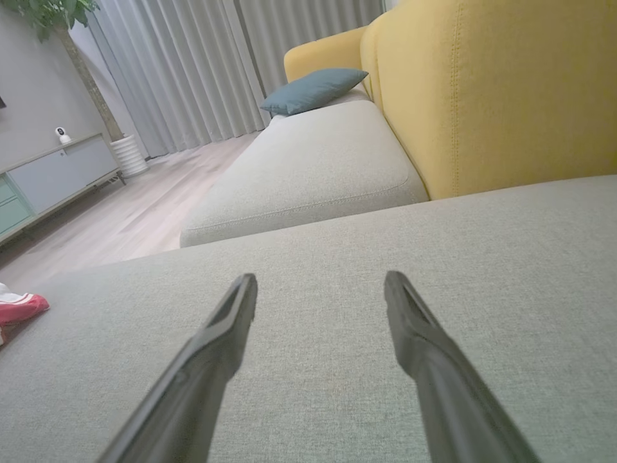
- Which sits in front relative to the camera, pixel <205, 75> or pixel <85, 139>?
- Pixel <85, 139>
- Which is closer to the camera if you compare pixel <459, 334> and pixel <531, 86>?
- Pixel <459, 334>
- Pixel <62, 151> is how far from the camera?
- 8.2 feet
- Please report the distance between the lens and pixel <554, 88>.
- 1.5 feet
- Determine whether pixel <286, 42> is located at a distance greater than 20 feet from the camera.
- No
